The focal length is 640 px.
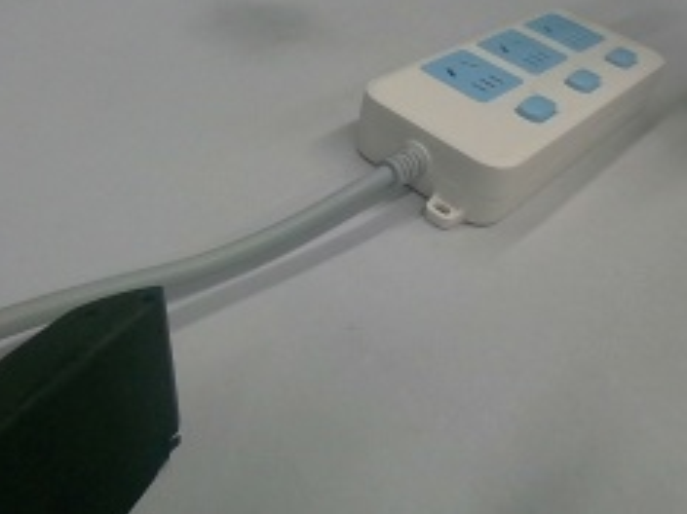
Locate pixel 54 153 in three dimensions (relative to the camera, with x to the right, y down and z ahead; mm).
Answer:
(-105, -38, 249)

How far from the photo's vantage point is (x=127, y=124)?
0.27m

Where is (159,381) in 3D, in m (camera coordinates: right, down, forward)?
(-0.023, 0.016, 0.084)

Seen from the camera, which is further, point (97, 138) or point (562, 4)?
point (562, 4)

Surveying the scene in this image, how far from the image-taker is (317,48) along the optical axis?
33.0 centimetres

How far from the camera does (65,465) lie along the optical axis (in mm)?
68

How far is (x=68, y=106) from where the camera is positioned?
27.1 cm

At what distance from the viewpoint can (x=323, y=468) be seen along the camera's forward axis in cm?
16.5

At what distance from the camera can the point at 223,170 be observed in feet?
0.82

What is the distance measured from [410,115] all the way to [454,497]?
0.454 feet

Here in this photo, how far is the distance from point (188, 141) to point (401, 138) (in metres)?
0.09

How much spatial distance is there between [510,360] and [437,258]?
0.05 m

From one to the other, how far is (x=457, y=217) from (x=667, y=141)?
0.14 meters

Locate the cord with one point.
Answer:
[168, 267]

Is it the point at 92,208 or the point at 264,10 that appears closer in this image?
the point at 92,208

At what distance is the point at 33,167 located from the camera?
24.1 cm

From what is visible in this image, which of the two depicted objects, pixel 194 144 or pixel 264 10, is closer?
pixel 194 144

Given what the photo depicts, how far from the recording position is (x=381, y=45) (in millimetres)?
340
